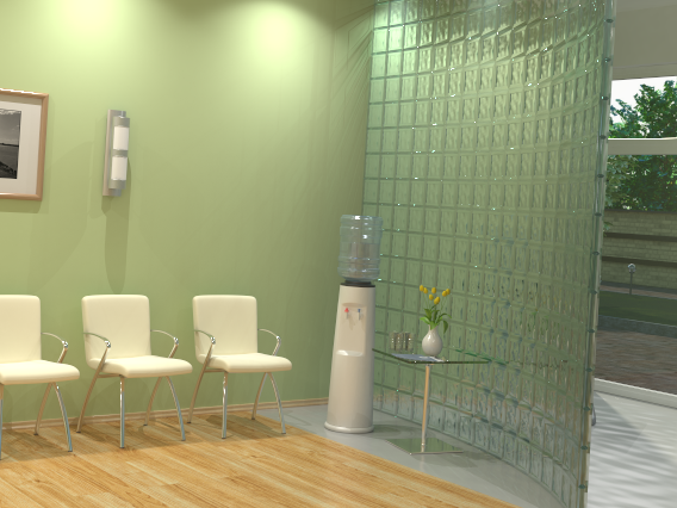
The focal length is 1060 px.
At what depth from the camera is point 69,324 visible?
23.2 ft

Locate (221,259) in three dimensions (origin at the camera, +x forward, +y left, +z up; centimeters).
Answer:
(773, 86, -4)

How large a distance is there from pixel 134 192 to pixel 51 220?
2.01 ft

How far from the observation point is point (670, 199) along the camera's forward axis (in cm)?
929

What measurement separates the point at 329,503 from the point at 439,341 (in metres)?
1.73

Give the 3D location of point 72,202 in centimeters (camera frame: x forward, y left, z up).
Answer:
(701, 177, 35)

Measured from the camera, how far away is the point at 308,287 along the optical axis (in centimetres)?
823

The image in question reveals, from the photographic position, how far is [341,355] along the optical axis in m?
7.40

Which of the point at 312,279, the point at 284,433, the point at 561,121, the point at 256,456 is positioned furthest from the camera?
the point at 312,279

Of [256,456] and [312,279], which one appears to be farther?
[312,279]

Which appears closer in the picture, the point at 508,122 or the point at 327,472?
the point at 327,472

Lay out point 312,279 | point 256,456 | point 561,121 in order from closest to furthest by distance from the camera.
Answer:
point 561,121, point 256,456, point 312,279

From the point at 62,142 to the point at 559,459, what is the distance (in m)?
3.71

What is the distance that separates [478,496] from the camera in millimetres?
5941

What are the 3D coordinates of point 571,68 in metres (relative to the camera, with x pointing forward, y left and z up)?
(6.06, -1.35, 1.07)

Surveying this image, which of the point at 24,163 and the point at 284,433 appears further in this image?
the point at 284,433

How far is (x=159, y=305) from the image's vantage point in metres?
7.46

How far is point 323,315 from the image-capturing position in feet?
27.4

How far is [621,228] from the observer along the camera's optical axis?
970 cm

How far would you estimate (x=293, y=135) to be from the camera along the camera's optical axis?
804 centimetres

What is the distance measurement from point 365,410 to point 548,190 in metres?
2.12

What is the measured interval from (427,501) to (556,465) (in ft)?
2.57

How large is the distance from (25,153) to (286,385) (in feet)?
8.84
